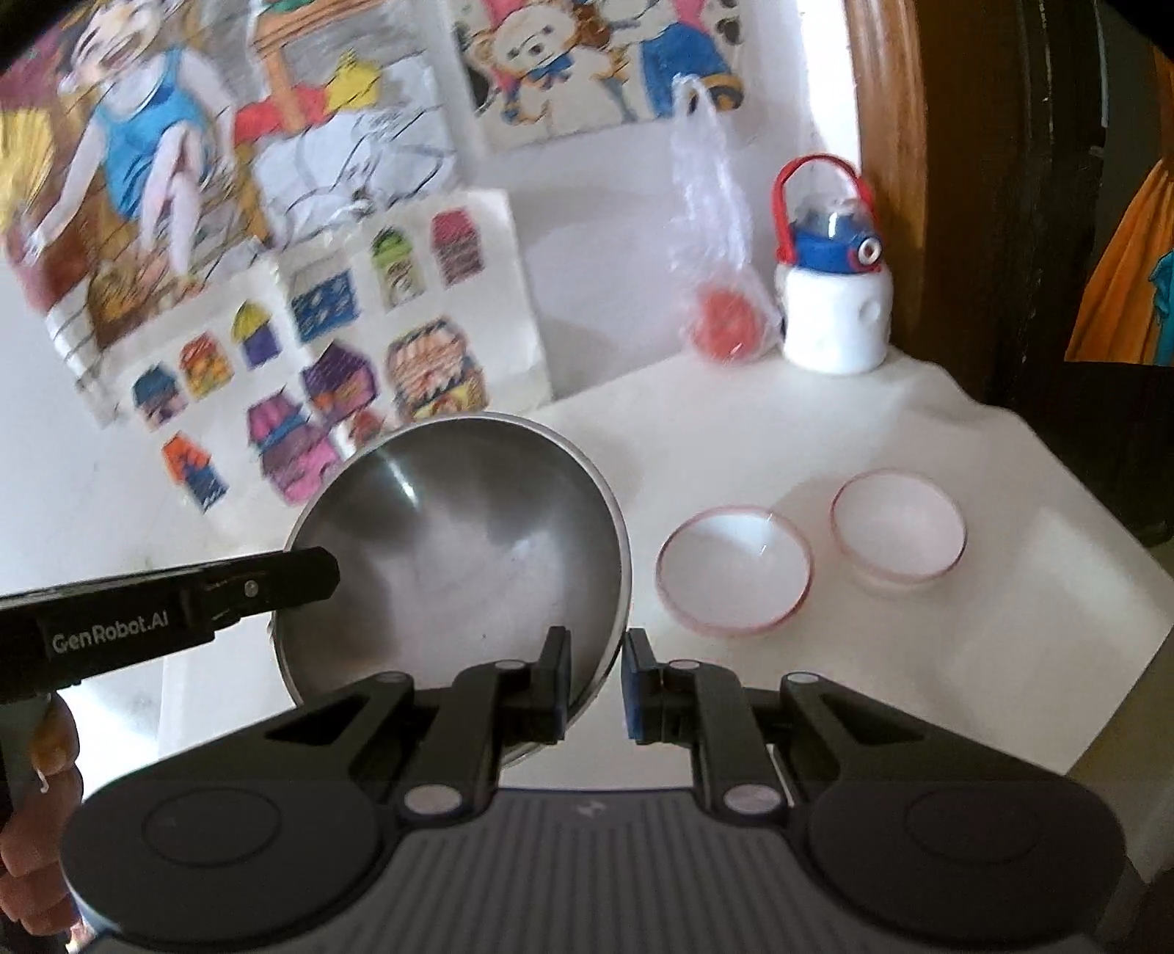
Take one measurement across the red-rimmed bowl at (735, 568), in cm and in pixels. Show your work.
Real size ≈ 8.8 cm
Edges: (656, 570), (812, 570)
Size in pixels = 812 − 656 = 156 px
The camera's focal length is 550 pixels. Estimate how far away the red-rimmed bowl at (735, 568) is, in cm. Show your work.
Depth = focal length × real size ÷ size in pixels = 550 × 8.8 ÷ 156 = 31.0 cm
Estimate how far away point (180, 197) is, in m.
0.26
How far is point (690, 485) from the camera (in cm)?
39.3
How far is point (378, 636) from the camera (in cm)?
17.2
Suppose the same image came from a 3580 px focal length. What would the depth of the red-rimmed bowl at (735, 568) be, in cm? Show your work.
Depth = focal length × real size ÷ size in pixels = 3580 × 8.8 ÷ 156 = 201.9 cm
